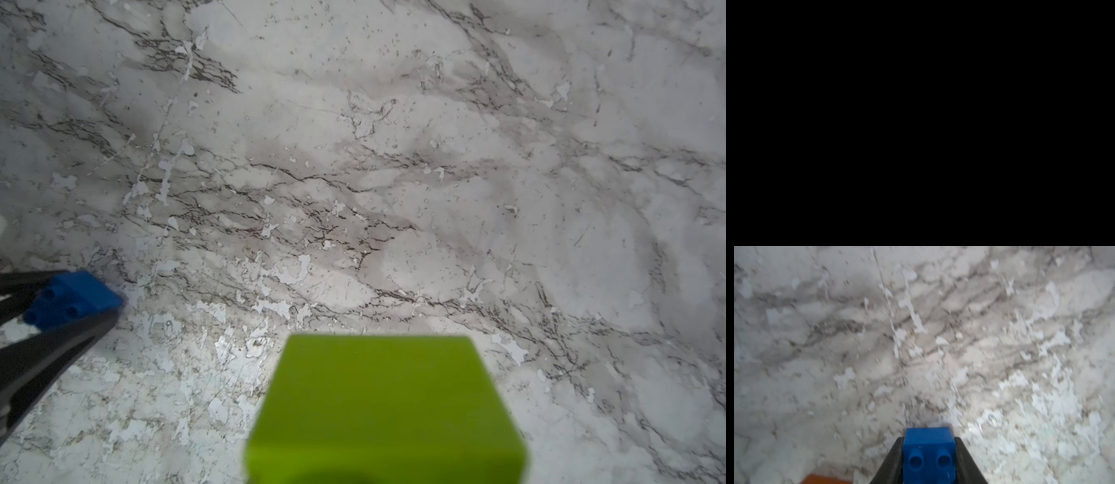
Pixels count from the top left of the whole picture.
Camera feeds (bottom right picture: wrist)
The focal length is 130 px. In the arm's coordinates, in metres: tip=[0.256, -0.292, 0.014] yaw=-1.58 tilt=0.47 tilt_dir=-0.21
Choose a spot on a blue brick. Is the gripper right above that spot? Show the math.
Blue brick: at (929, 454)
Spot straight below the gripper: (926, 443)
Error right in the picture ~ 0.000 m
Error up in the picture ~ 0.003 m
Picture right, in the arm's axes = (cos(yaw), sin(yaw)) = (cos(-1.58), sin(-1.58)) = (-0.009, -1.000)
Picture up, in the arm's axes = (-sin(yaw), cos(yaw)) = (1.000, -0.009)
Move = error right * picture right + error up * picture up = 0.000 * (-0.009, -1.000) + 0.003 * (1.000, -0.009) = (0.003, 0.000) m
New position = tip + move = (0.256, -0.292) + (0.003, 0.000) = (0.259, -0.292) m
Length of the move = sqrt(0.003**2 + 0.000**2) = 0.003 m
Lined up (within 0.02 m)? 0.003 < 0.02, so yes
